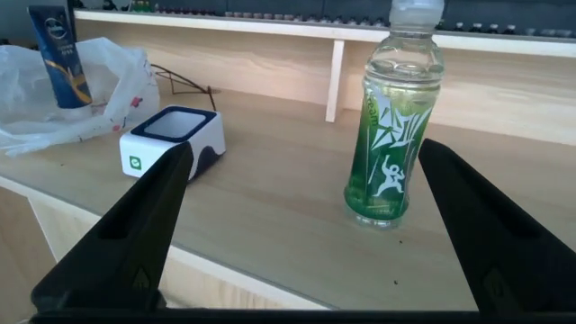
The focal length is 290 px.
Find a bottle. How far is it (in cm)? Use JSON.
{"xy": [394, 126], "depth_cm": 25.1}
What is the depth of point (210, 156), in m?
0.41
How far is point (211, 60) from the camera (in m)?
0.76
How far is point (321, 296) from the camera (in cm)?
24.4
